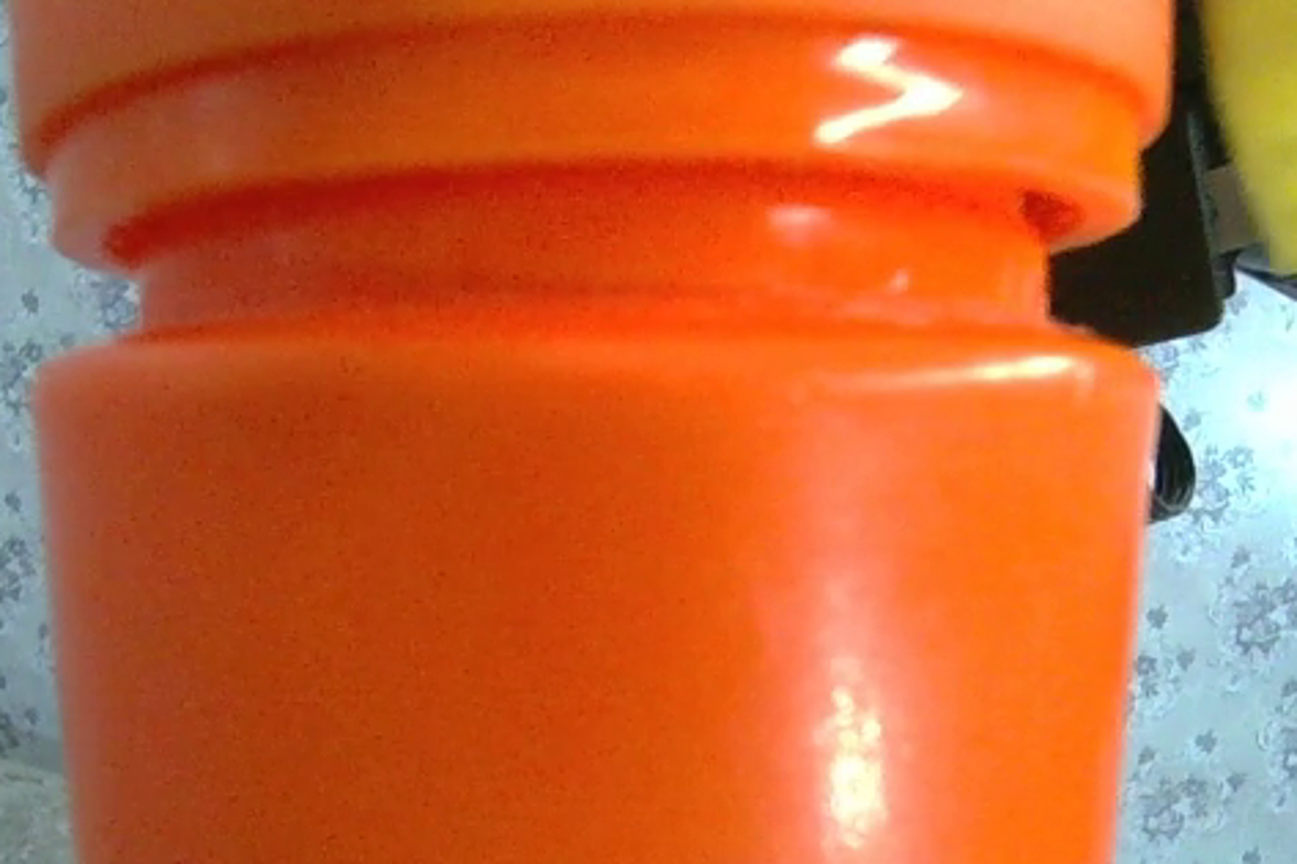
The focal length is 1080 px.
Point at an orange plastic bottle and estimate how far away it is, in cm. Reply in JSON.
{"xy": [596, 497], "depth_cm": 4.1}
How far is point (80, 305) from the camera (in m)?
0.646
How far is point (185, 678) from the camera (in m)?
0.046
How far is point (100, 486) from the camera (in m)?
0.047
